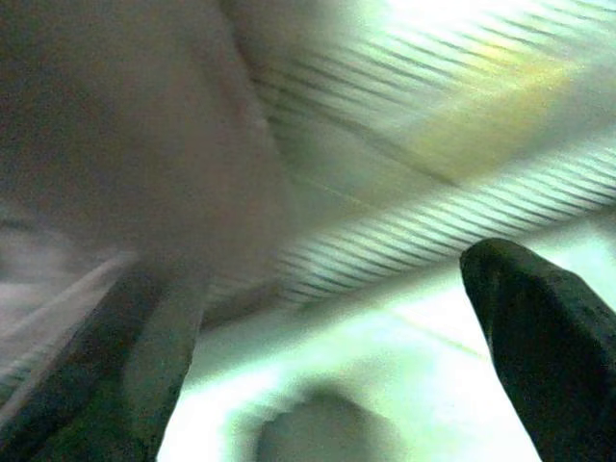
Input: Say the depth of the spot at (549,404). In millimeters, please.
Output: 67 mm
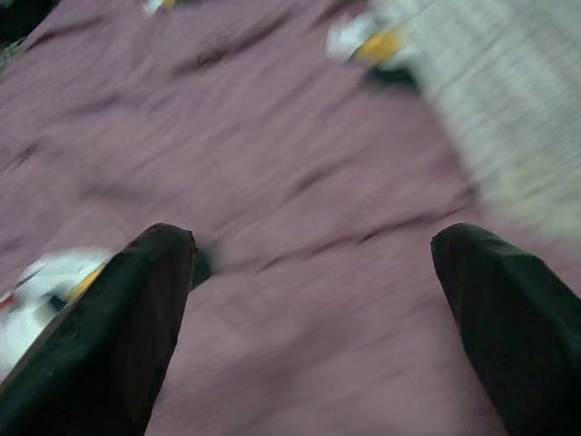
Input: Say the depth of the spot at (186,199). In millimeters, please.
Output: 234 mm
